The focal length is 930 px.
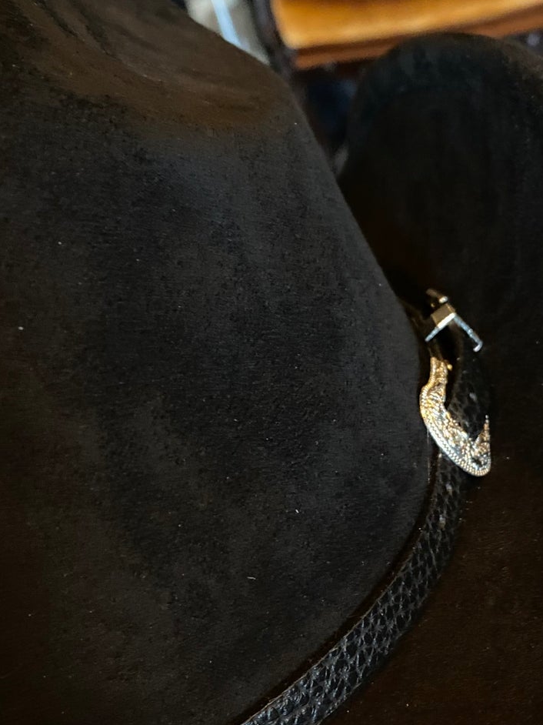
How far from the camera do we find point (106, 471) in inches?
16.1

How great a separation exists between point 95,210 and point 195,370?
83mm

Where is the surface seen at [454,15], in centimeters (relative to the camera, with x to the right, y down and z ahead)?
(42, -80, 213)

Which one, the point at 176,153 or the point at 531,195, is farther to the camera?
the point at 531,195

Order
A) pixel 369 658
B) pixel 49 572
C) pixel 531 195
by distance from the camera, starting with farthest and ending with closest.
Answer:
pixel 531 195
pixel 369 658
pixel 49 572

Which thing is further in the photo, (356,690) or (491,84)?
(491,84)

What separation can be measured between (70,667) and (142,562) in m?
0.06

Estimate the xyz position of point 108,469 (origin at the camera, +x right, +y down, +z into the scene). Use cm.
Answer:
(-7, 5, 41)

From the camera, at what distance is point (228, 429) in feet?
1.44

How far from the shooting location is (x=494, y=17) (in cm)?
212

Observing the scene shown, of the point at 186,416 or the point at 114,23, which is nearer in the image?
the point at 186,416

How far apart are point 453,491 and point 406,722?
0.14m

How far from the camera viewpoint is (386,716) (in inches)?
18.5

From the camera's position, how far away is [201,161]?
446 millimetres

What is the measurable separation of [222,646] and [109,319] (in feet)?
0.54

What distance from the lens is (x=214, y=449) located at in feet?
1.43

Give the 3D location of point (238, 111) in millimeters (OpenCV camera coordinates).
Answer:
(-17, -133, 499)

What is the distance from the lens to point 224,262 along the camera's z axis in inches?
17.4

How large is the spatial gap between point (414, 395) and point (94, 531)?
0.21 meters

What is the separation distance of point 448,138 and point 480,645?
373 millimetres

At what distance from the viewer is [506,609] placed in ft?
1.62

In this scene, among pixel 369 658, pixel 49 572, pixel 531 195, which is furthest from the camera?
pixel 531 195

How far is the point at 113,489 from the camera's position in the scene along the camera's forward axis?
412 millimetres
